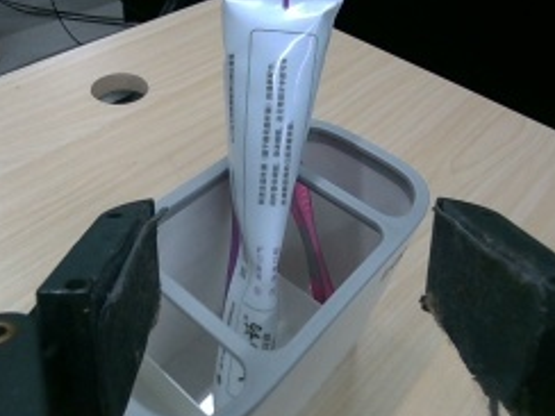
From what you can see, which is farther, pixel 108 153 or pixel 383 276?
pixel 108 153

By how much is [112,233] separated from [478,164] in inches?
15.08

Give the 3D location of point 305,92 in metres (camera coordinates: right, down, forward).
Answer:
(0.010, -0.042, 0.178)

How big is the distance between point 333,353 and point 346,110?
280 mm

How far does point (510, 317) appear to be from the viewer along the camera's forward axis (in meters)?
0.076

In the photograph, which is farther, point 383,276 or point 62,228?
point 62,228

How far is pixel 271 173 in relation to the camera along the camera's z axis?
7.06 inches

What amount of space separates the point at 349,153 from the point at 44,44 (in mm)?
1733

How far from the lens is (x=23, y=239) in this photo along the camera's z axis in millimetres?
301

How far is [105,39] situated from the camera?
18.99 inches

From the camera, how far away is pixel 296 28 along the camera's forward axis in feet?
0.566

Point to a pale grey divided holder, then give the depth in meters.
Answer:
(367, 267), 0.175 meters

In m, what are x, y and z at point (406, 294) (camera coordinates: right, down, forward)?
(0.080, 0.054, 0.311)

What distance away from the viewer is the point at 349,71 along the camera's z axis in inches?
19.34

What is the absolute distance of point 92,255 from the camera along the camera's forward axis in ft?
0.247

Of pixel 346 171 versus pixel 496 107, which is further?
pixel 496 107

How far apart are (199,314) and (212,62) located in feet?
1.215

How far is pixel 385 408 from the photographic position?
259 millimetres

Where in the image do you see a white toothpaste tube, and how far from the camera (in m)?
(276, 117), 0.176 m
